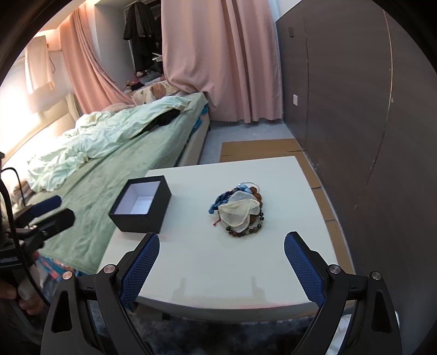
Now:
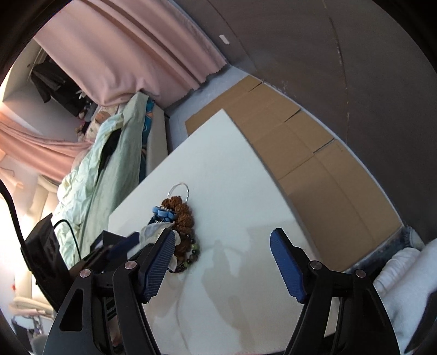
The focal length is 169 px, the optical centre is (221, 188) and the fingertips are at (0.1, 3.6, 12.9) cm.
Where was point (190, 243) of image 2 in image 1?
[260, 219]
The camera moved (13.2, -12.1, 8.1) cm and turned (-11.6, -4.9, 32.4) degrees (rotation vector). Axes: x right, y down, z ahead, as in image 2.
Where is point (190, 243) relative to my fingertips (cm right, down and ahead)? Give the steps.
Match in image 1: (260, 219)
Lens distortion: small
Without the rotation = (260, 219) rotated by (11.6, 4.9, -32.4) degrees = (276, 156)
Shift in y = 156 - 243 = -87 px
Pixels from centre = 156 - 188 = -32 px
Depth = (focal length × move down - pixels from centre × move ahead) / shift = (169 × (-12.1) - (-32) × 8.1) / (-87) = (-2044.9 - (-259.2)) / (-87) = -1785.7 / (-87) = 20.5 cm
Right of the camera ≈ -3.9 cm
Down from the camera ≈ 7.1 cm
Offset = (right, down, depth) - fingertips = (-3.9, 7.1, 20.5) - (0.1, 3.6, 12.9) = (-4.0, 3.5, 7.6) cm
Between the fingers? no
